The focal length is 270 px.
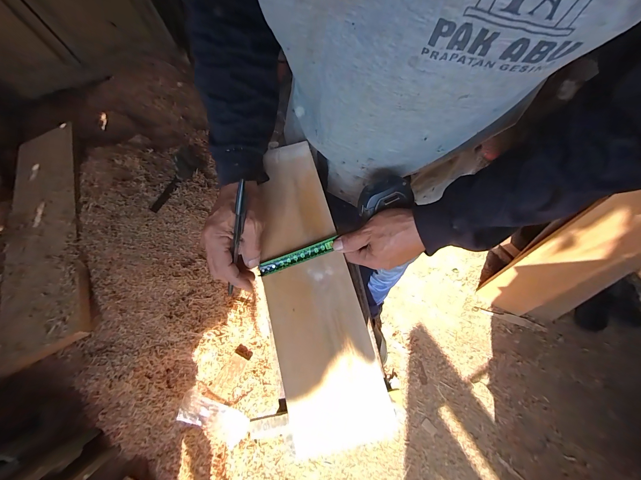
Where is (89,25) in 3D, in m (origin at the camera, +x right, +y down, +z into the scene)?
(-1.108, -1.033, 1.296)

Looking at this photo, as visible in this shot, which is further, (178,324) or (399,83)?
(178,324)

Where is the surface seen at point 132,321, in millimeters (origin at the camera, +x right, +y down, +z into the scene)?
(-601, 261, 863)

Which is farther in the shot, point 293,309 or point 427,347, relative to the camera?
point 427,347

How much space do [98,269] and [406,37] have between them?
42.58 inches

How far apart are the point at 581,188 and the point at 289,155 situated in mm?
352

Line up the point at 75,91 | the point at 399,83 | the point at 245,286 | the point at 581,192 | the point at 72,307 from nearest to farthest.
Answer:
1. the point at 399,83
2. the point at 581,192
3. the point at 245,286
4. the point at 72,307
5. the point at 75,91

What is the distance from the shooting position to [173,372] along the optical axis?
2.993 feet

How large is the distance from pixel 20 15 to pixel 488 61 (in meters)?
1.906

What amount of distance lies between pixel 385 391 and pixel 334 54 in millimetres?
354

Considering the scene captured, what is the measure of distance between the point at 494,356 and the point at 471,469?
15.60 inches

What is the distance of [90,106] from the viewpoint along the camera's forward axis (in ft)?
4.653

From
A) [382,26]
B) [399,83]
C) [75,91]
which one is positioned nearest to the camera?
[382,26]

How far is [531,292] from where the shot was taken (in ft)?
3.327

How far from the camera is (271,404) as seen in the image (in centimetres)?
96.9

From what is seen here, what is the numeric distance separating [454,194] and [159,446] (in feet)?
3.936

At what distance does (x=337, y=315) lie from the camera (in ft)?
1.105

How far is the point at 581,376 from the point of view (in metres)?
1.056

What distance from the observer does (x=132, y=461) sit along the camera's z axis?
0.919 metres

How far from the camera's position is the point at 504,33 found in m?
0.170

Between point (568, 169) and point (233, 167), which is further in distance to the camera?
point (233, 167)

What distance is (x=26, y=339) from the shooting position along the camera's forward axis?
784 mm

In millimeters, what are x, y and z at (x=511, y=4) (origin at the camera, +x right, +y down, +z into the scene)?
(109, -135, 154)
